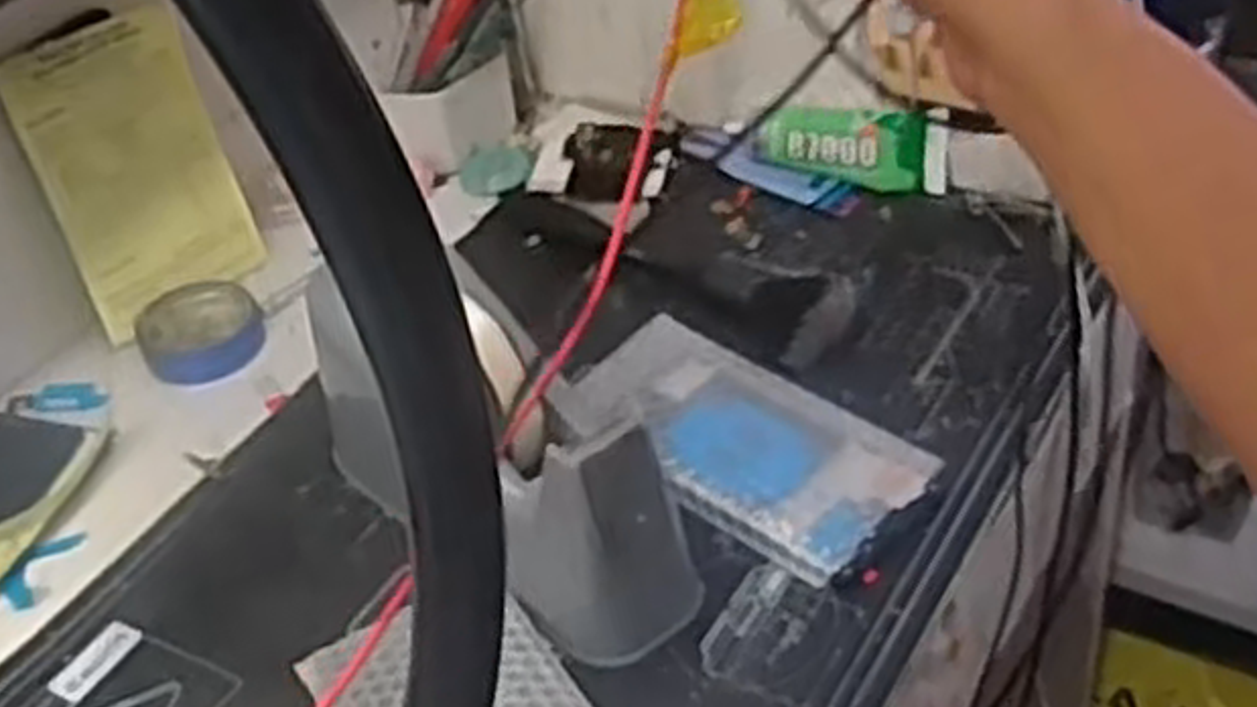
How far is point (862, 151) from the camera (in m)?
0.817
